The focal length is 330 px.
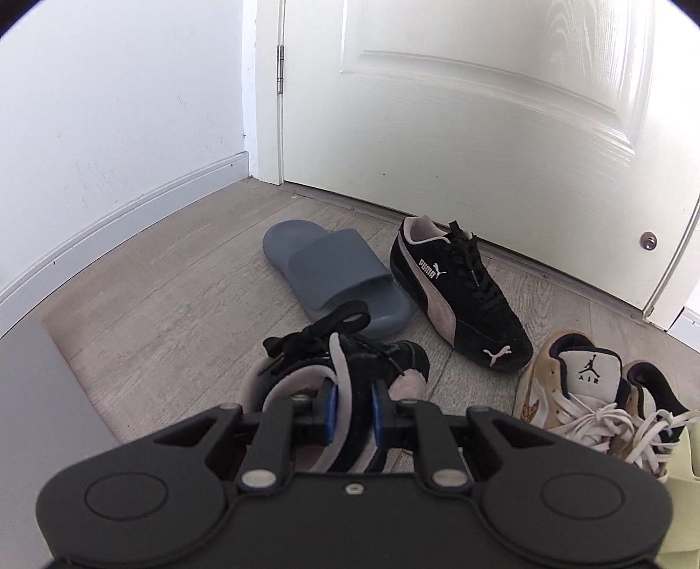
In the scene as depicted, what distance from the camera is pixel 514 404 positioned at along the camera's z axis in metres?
0.319

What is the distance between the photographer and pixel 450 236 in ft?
1.288

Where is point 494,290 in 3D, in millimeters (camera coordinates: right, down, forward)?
(163, -26, 372)

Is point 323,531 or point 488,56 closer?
point 323,531

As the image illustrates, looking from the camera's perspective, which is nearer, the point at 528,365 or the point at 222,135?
the point at 528,365

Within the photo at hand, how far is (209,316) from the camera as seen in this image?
389mm

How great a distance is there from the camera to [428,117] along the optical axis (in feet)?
1.536

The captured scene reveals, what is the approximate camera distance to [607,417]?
21.0 cm

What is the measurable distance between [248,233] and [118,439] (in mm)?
399

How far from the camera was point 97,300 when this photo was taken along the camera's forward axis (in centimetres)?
38.9

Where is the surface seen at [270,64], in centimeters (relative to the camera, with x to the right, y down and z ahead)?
(-19.0, -52.6, 52.9)

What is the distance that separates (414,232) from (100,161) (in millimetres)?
571

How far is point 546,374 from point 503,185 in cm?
35.2

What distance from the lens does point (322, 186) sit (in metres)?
0.647

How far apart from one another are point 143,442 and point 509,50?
0.577 metres

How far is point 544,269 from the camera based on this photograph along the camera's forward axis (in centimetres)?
51.4

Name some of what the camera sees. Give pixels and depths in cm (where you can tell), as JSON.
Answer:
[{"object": "grey panel", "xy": [44, 416]}, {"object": "white door", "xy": [481, 110], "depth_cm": 41.8}, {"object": "grey slide", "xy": [337, 276], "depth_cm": 37.1}, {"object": "black Puma sneaker", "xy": [460, 293], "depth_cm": 37.0}]
